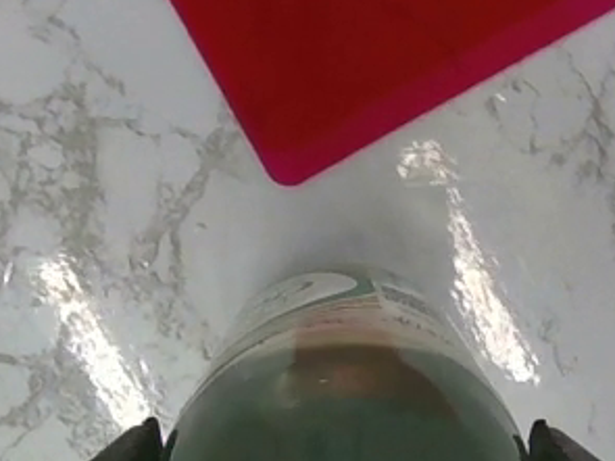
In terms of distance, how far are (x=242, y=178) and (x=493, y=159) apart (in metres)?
0.07

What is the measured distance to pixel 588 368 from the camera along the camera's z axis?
22.9 centimetres

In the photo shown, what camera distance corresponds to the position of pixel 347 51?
0.727 feet

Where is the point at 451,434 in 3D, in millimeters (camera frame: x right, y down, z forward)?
(21, 30, 117)

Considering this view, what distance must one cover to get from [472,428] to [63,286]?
14.6cm

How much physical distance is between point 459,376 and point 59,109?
0.14 m

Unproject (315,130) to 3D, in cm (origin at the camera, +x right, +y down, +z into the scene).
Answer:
(0.3, -2.6, 22.4)

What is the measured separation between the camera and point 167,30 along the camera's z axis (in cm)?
22.4

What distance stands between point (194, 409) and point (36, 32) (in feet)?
0.44

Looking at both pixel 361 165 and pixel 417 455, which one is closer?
pixel 417 455

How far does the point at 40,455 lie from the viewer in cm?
23.8

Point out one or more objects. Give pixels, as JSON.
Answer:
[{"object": "clear glass bottle", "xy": [332, 416]}]

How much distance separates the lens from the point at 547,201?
0.22 m

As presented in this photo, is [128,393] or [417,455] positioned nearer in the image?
[417,455]

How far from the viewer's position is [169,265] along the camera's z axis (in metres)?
0.23

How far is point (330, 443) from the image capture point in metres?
0.11

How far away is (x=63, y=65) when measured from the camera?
0.23 meters

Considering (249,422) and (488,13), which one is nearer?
(249,422)
